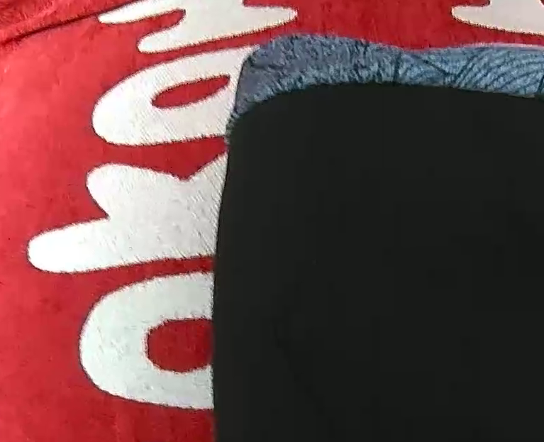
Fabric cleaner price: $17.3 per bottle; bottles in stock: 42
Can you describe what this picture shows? A large black shape with a blue patterned strip along its top edge covers part of a red fabric with big white lettering.
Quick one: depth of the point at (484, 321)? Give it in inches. 4.1 in
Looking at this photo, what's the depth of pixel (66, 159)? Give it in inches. 9.5 in
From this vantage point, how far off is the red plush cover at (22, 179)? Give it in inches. 9.7 in
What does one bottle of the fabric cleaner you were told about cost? $17.3
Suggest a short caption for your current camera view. Black shape over red lettered fabric
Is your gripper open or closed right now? I can't tell, because no gripper fingers are clearly visible in the photo.
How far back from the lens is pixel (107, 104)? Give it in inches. 10.0 in
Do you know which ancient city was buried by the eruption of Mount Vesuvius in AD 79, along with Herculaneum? Pompeii
